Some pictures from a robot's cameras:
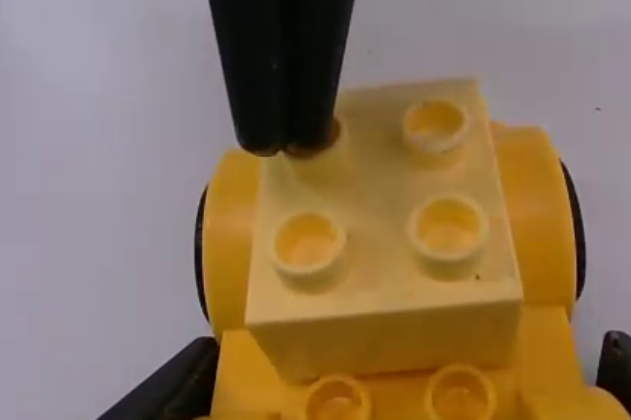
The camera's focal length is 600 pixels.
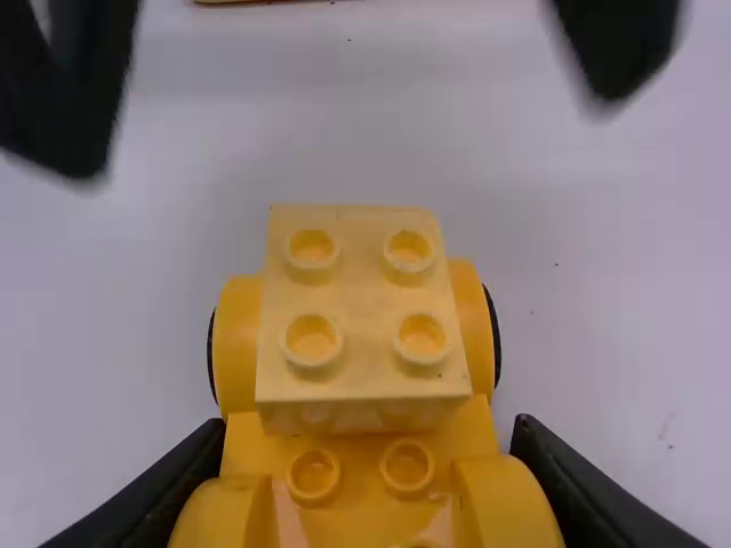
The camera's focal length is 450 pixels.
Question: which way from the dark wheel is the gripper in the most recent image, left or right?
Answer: right

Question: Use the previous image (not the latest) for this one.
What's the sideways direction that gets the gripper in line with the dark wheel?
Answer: right

